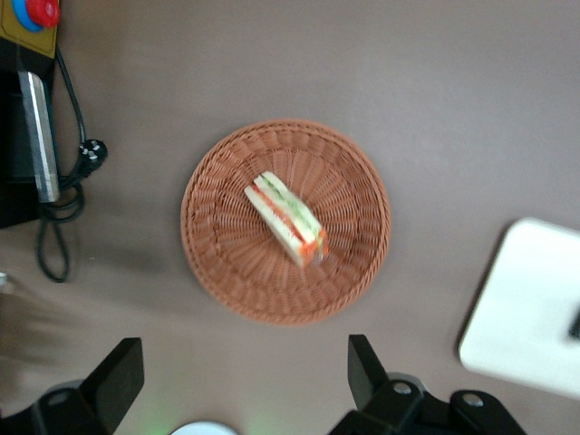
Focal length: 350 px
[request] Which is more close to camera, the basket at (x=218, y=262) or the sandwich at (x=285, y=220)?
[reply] The sandwich, I think.
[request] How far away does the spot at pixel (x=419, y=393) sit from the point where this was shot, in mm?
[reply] Roughly 103 mm from the viewpoint.
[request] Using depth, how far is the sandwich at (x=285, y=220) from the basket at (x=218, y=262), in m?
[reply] 0.148 m
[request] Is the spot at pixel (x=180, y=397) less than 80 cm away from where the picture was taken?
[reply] Yep
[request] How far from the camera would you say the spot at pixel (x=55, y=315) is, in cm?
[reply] It's about 56.8 cm away.
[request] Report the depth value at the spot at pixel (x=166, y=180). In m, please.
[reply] That's 0.530 m.
